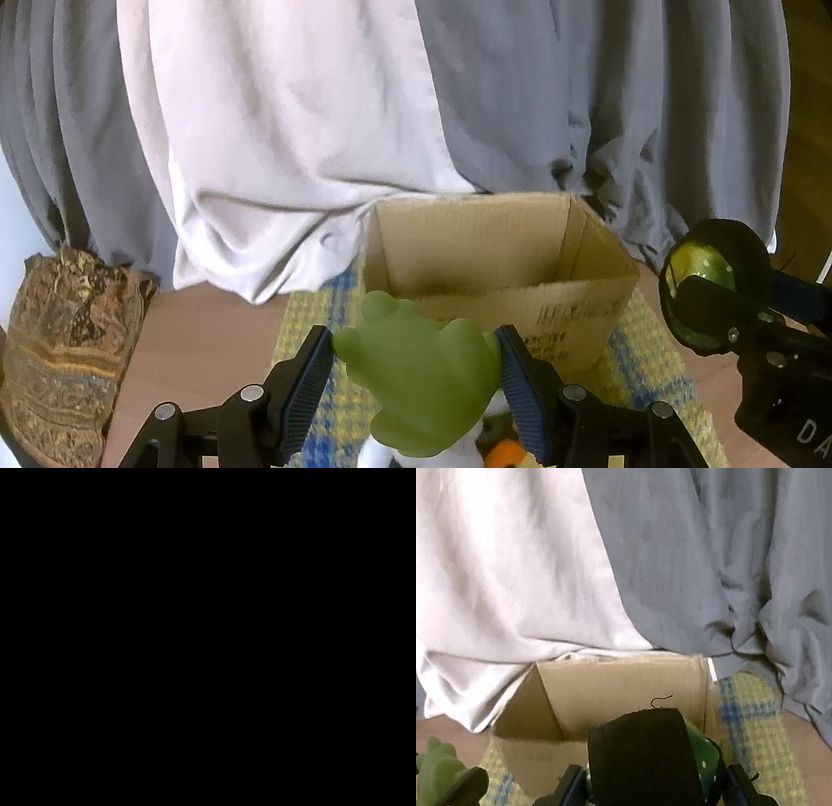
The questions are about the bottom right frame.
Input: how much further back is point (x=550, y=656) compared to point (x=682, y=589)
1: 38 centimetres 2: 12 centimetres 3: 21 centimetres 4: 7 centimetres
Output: 2
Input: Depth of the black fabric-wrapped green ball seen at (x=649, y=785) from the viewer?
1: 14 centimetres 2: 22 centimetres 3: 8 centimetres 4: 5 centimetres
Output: 3
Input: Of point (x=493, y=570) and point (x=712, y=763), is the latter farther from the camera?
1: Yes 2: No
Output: 2
